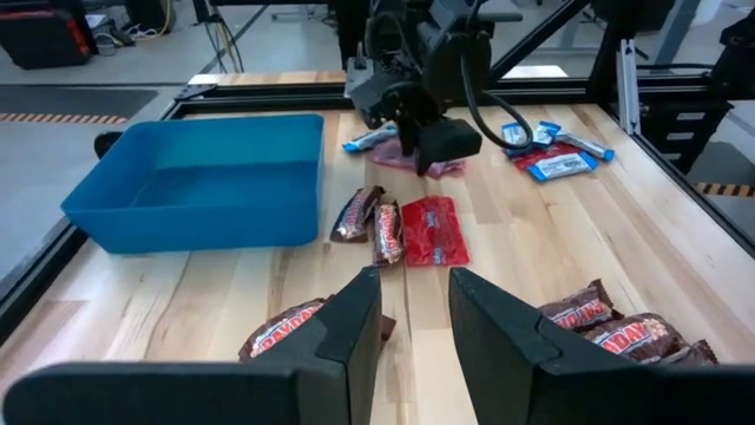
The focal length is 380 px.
Operator: Please work out how wide the red packet at (433,240) is. I need it in inches. Reply in plain English.
Robot: The width across the red packet at (433,240) works out to 2.6 inches.
Operator: Is the blue bin or the red packet at (433,240) the nearer one? Reply in plain English.
Robot: The nearer to the camera, of the blue bin and the red packet at (433,240), is the red packet.
